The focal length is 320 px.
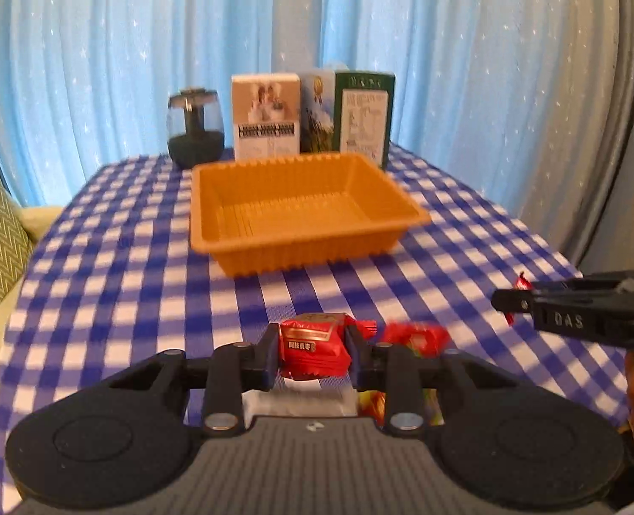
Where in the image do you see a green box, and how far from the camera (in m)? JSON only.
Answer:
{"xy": [365, 113], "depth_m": 0.539}

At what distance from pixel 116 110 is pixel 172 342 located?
90.3 cm

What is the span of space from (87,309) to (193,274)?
13.9 centimetres

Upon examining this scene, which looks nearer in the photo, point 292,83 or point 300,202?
point 300,202

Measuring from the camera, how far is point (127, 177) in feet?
1.91

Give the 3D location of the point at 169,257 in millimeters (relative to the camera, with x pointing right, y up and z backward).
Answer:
(-188, -1, -373)

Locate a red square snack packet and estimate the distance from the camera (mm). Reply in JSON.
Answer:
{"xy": [312, 346], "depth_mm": 132}

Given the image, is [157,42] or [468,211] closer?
[468,211]

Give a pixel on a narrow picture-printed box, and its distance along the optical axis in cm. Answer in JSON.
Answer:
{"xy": [319, 113], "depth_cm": 57.2}

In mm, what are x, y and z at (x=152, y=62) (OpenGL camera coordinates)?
(-483, 570, -705)

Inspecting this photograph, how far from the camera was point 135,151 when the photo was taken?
2.888 feet

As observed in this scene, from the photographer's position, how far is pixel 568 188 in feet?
3.08

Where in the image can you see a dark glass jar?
(194,130)

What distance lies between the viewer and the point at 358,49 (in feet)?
2.34

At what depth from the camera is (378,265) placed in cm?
38.4

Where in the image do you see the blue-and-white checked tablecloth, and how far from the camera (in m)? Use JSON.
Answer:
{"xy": [111, 257], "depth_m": 0.364}

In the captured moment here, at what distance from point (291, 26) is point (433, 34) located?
426 millimetres

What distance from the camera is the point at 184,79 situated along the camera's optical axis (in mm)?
744

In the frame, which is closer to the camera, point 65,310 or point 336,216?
point 65,310

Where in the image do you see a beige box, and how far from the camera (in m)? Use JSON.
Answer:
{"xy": [266, 113], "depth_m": 0.565}

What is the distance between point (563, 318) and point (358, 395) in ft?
0.52

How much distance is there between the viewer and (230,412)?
0.06 m

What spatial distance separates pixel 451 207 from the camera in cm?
52.2
